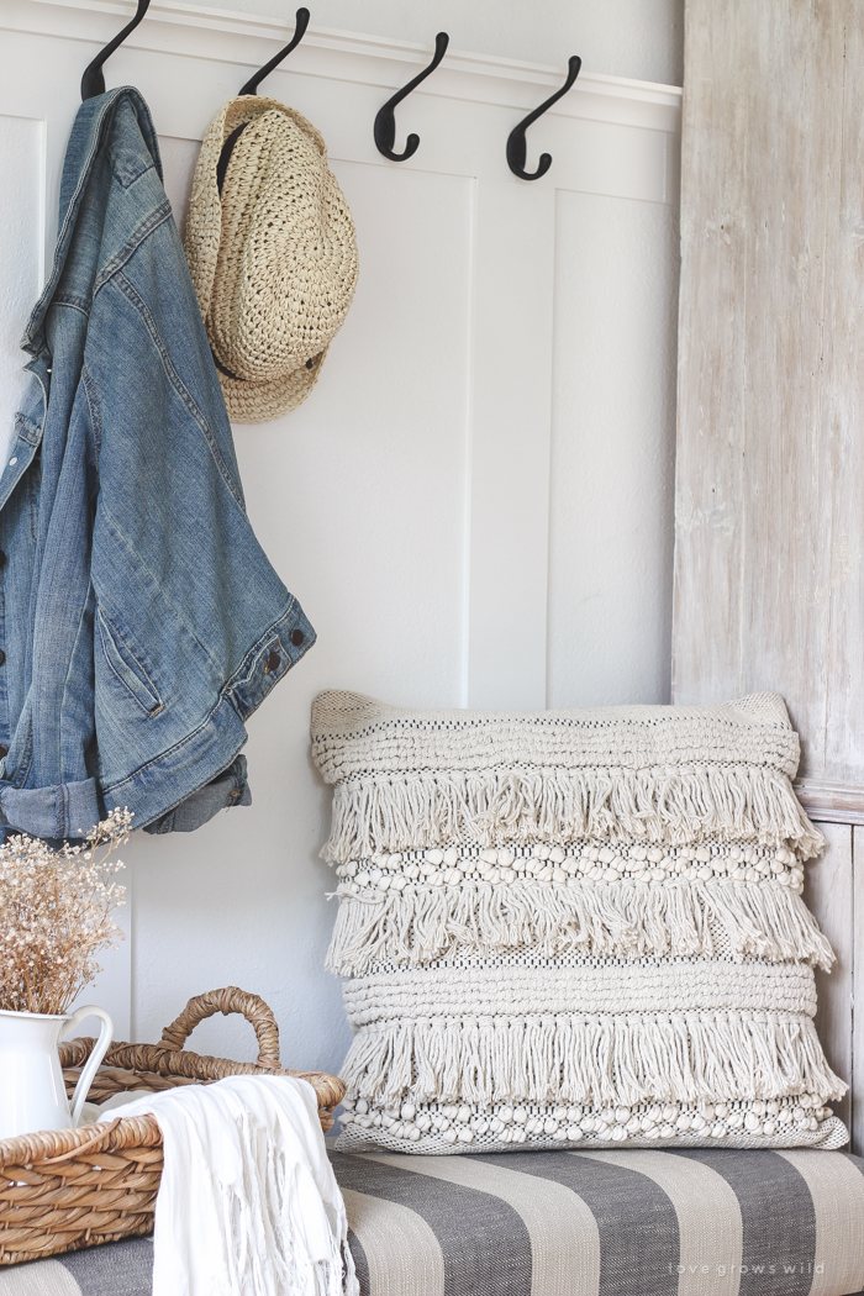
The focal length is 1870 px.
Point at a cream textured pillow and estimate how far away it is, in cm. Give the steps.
Pixel: (573, 926)
Edges: (332, 832), (844, 1085)
Span in pixels = √((844 − 332)² + (1085 − 832)²) = 571 px
Actual span ≈ 52.9 cm
Distance from the camera = focal length × actual span / span in pixels = 1870 × 52.9 / 571 = 173.2 cm
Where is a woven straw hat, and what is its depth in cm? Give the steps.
Pixel: (268, 256)
Edges: (261, 98), (273, 416)
Span in pixels = √((273 − 261)² + (416 − 98)²) = 318 px
Actual span ≈ 29.6 cm
Distance from the camera = focal length × actual span / span in pixels = 1870 × 29.6 / 318 = 174.1 cm
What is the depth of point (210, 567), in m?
1.67
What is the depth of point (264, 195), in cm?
172.7
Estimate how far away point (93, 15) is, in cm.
173.6
